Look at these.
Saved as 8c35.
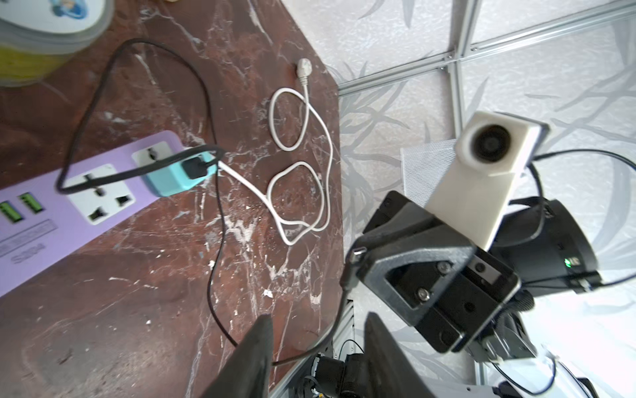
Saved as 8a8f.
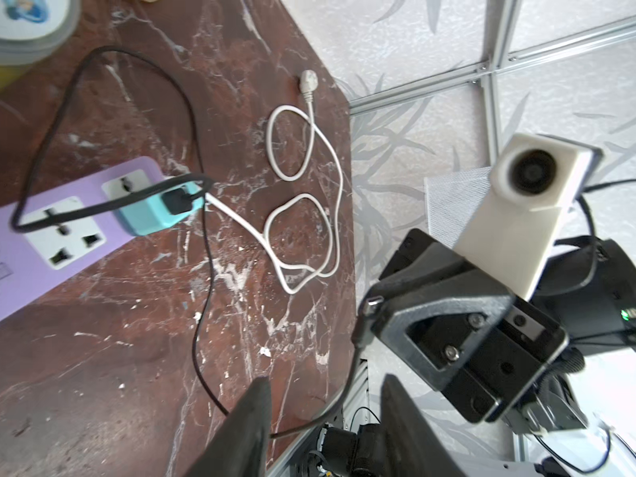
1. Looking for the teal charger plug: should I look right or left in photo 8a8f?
left
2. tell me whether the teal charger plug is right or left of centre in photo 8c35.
left
